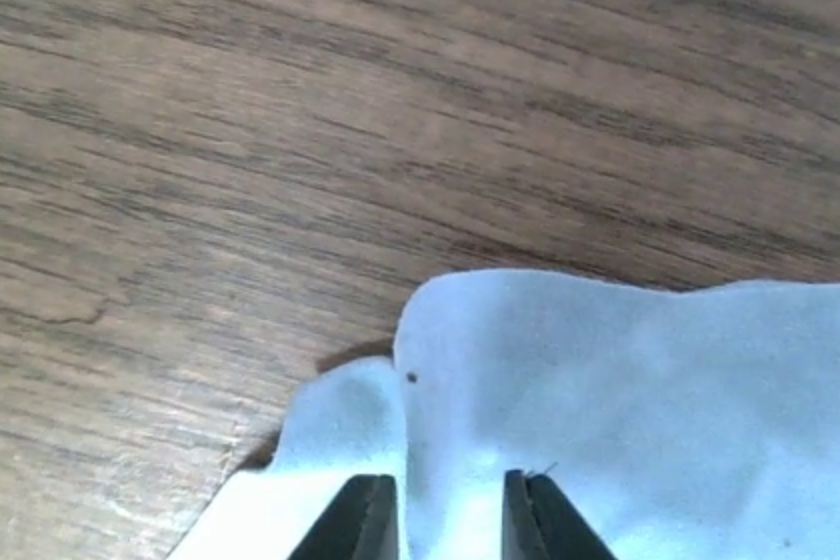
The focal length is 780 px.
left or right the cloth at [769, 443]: right
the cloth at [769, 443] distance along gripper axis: 1.4 centimeters
